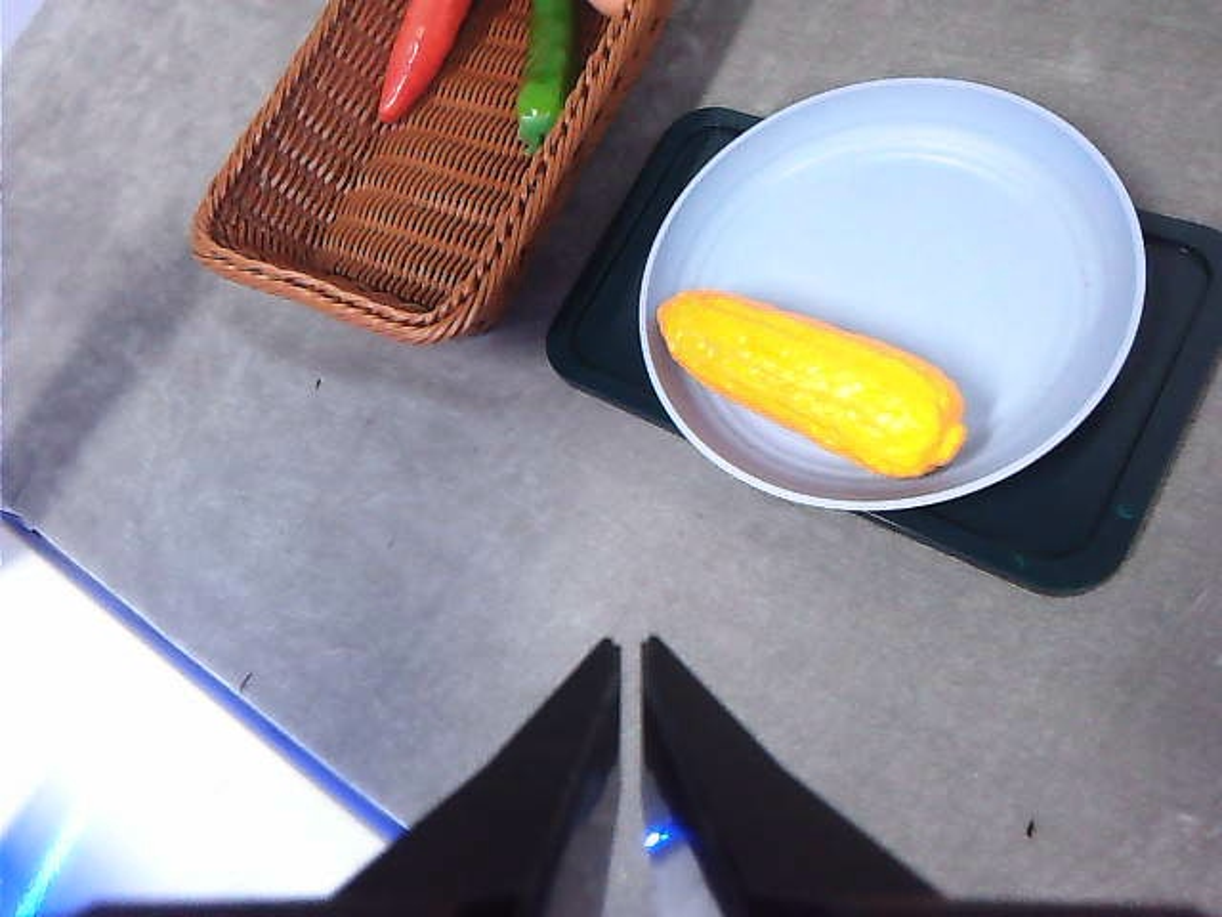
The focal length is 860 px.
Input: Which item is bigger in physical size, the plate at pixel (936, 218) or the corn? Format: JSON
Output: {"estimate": "plate"}
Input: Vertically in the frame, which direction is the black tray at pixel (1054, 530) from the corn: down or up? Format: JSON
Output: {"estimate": "down"}
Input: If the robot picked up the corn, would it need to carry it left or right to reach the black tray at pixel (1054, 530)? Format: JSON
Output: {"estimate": "right"}
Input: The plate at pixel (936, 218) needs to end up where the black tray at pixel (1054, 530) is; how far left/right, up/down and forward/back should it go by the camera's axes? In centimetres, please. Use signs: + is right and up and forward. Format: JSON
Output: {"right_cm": 2.4, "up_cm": -13.2, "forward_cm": -5.7}
